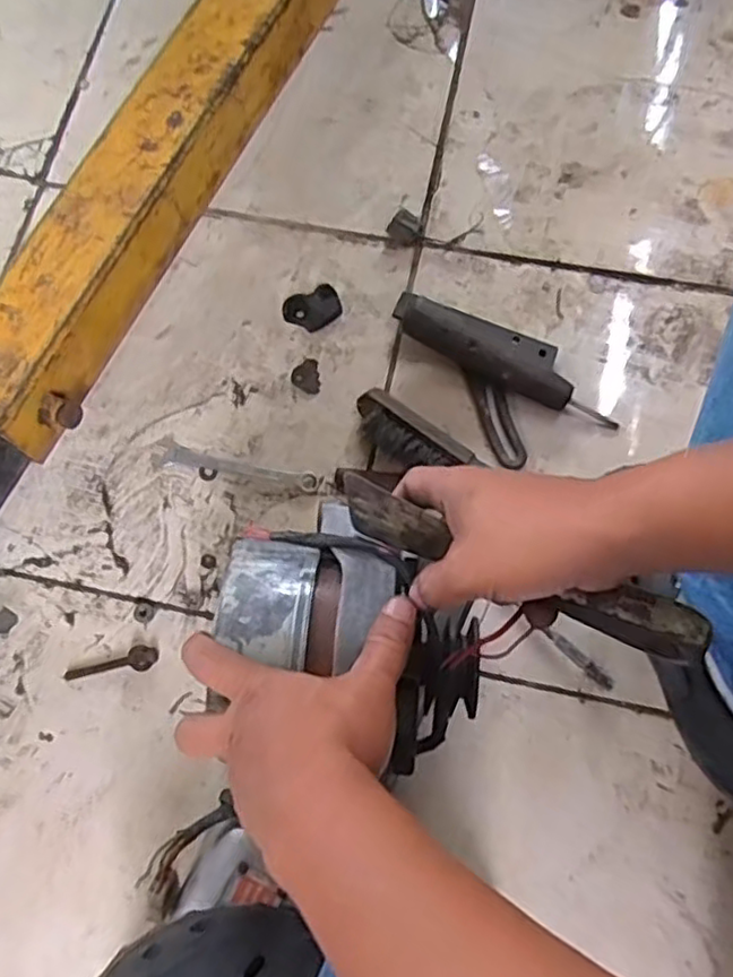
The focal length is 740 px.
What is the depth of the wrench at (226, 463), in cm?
67.8
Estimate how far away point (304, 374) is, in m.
0.70
